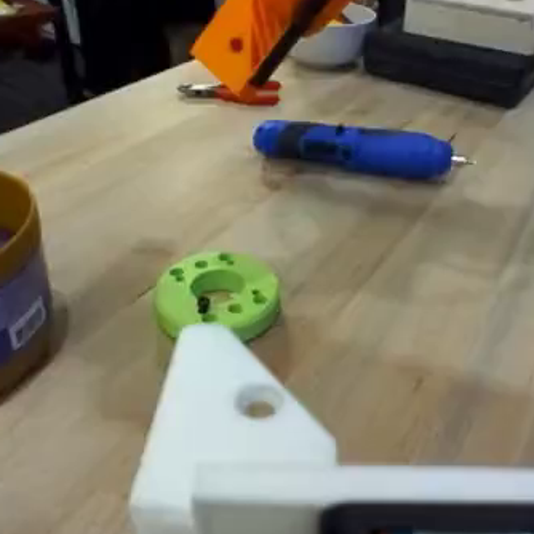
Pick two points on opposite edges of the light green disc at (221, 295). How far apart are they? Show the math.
Real size ≈ 8.5 cm
Opposite edges: (156, 293), (279, 298)
Apparent size = sqrt((279 - 156)^2 + (298 - 293)^2) = 123 px
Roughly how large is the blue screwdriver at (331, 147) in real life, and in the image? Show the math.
Real size ≈ 23.6 cm
Opposite edges: (254, 141), (471, 160)
Apparent size = sqrt((471 - 254)^2 + (160 - 141)^2) = 218 px
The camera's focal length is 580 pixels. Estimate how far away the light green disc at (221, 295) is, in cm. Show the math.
Distance from the camera = focal length * real size / apparent size = 580 * 8.5 / 123 = 40.1 cm
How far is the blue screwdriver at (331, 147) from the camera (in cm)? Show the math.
Distance from the camera = focal length * real size / apparent size = 580 * 23.6 / 218 = 62.8 cm
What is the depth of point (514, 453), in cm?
33.9
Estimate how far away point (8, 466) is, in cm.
31.4
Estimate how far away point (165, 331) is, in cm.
40.1
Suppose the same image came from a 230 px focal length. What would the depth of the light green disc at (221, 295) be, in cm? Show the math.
Distance from the camera = focal length * real size / apparent size = 230 * 8.5 / 123 = 15.9 cm
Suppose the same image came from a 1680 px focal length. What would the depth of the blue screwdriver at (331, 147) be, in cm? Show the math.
Distance from the camera = focal length * real size / apparent size = 1680 * 23.6 / 218 = 181.9 cm
